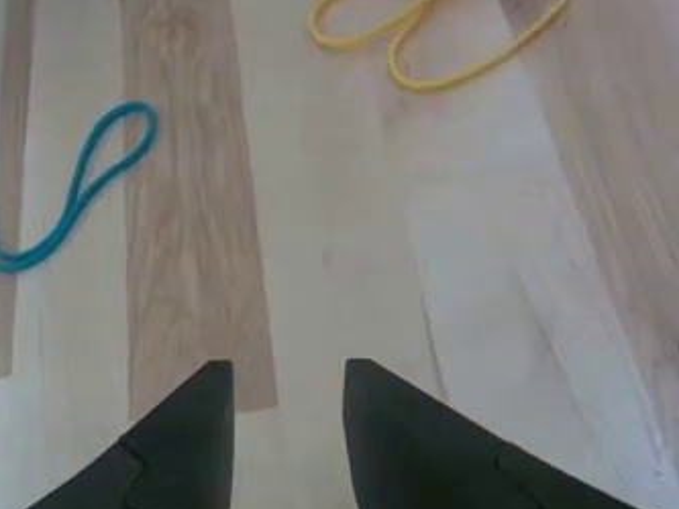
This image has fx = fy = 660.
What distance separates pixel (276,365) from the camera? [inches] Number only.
7.3
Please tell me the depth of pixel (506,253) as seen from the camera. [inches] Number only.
7.3
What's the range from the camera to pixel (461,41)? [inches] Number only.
8.6
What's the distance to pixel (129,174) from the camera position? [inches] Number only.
8.9
